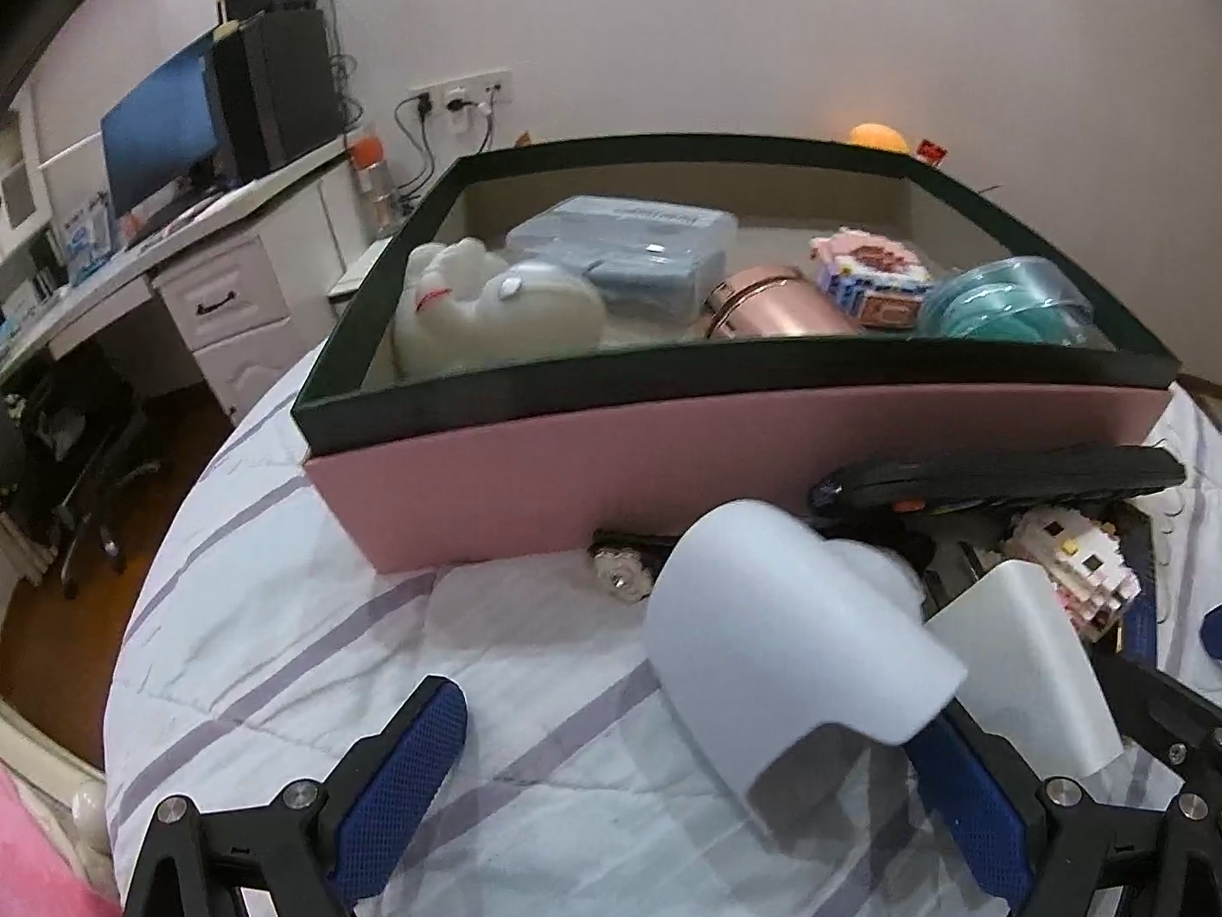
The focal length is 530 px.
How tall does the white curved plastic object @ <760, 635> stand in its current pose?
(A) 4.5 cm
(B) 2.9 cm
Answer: (A)
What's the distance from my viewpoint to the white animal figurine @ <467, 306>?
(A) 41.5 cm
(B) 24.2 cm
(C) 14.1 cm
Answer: (C)
